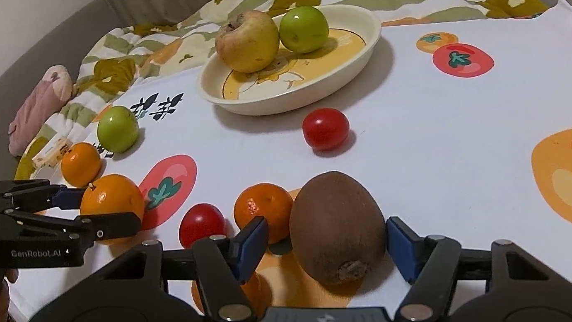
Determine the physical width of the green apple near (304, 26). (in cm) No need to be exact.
5
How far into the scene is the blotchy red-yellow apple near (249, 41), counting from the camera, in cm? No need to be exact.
30
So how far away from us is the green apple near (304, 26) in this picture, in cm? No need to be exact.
30
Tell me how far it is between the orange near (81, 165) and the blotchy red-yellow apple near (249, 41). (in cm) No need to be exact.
25
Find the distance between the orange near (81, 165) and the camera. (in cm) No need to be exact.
28
